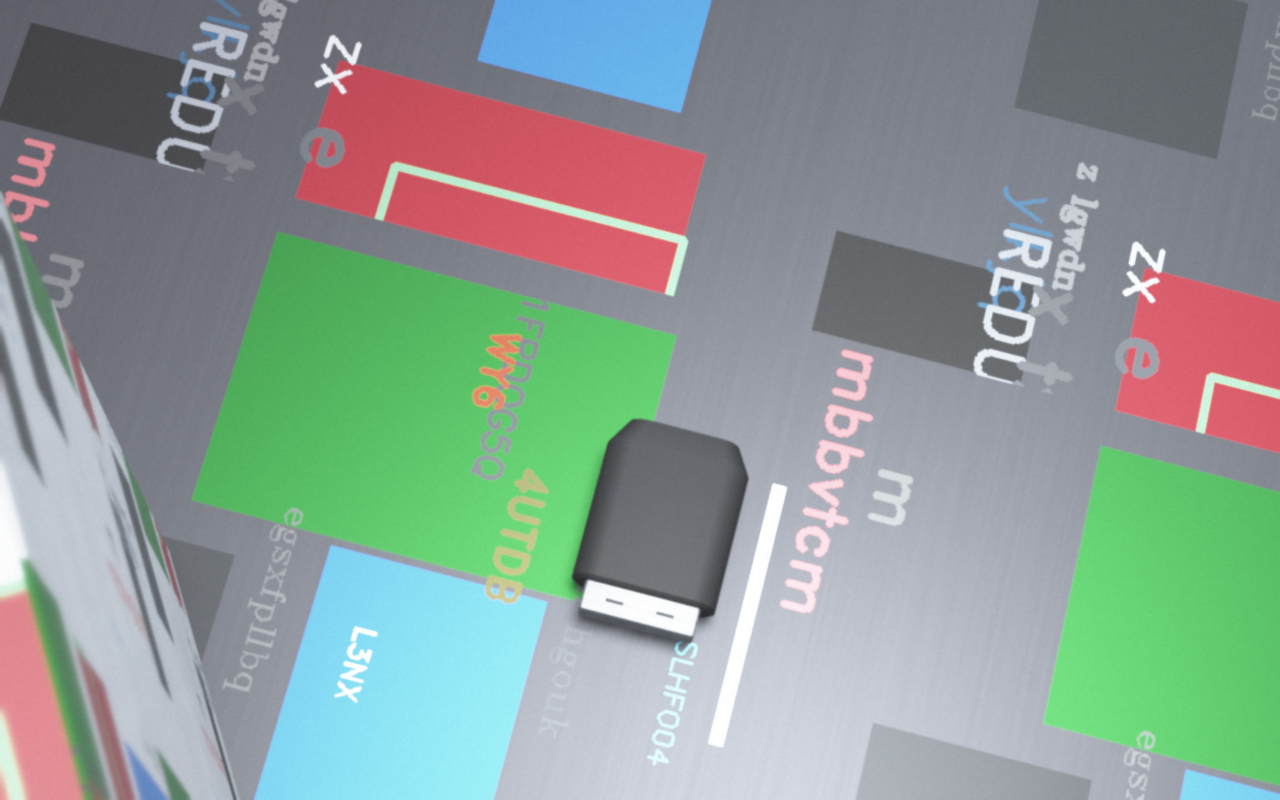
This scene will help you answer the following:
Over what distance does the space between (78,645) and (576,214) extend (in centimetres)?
32.3

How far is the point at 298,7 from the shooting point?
600mm

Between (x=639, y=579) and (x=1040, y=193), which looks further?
(x=1040, y=193)

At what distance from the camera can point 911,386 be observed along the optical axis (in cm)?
58.1

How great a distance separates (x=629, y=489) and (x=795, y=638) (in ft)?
0.158

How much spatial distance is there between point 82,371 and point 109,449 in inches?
0.69

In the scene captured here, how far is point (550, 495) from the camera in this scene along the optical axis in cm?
56.9

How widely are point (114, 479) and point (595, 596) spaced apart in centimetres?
14.3

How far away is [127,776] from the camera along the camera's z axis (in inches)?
11.35

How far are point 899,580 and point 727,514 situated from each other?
42 mm

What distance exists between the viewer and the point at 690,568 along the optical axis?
1.811ft

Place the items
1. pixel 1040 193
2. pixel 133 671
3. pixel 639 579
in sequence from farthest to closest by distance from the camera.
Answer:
pixel 1040 193
pixel 639 579
pixel 133 671

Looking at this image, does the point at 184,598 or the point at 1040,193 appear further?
the point at 1040,193

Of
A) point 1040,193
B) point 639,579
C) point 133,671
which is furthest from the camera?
point 1040,193

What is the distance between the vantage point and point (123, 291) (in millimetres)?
577

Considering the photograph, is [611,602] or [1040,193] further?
[1040,193]

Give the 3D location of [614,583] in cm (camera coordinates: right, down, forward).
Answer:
(-0.5, 3.9, 55.1)

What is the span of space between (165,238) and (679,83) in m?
0.121

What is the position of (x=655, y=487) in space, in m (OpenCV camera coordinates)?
(0.003, 0.019, 0.557)

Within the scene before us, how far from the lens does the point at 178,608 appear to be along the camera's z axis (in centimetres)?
52.5

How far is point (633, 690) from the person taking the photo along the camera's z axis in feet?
1.826

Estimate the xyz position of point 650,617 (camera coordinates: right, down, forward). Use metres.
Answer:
(0.002, 0.046, 0.551)

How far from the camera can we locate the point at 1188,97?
60.6 centimetres
